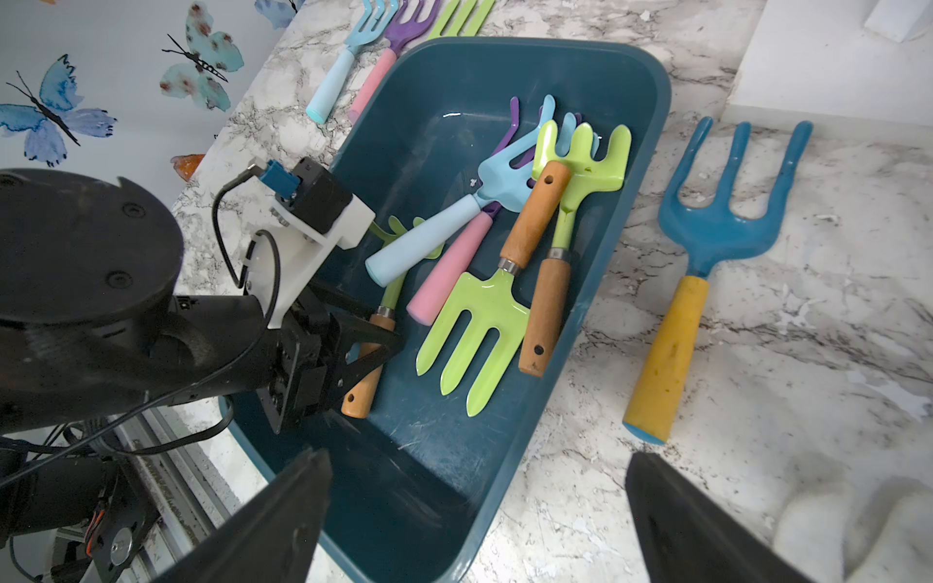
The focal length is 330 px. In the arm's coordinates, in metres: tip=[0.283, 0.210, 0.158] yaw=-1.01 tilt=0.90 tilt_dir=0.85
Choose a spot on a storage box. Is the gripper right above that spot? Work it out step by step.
Storage box: pixel (652, 127)
Spot straight below the gripper: (520, 458)
Gap right in the image: about 0.088 m
Gap up in the image: about 0.170 m
Image right, in the arm's axes = (cos(yaw), sin(yaw)) = (cos(-1.01), sin(-1.01)) = (0.532, -0.847)
Image up, in the arm's axes = (-sin(yaw), cos(yaw)) = (0.847, 0.532)
Move = gap right * image right + gap up * image up = 0.088 * (0.532, -0.847) + 0.170 * (0.847, 0.532) = (0.191, 0.016) m
New position = tip + move = (0.283, 0.210) + (0.191, 0.016) = (0.474, 0.226) m
Length of the move = sqrt(0.191^2 + 0.016^2) = 0.192 m
Lined up (within 0.02 m)? 0.192 >= 0.02, so no
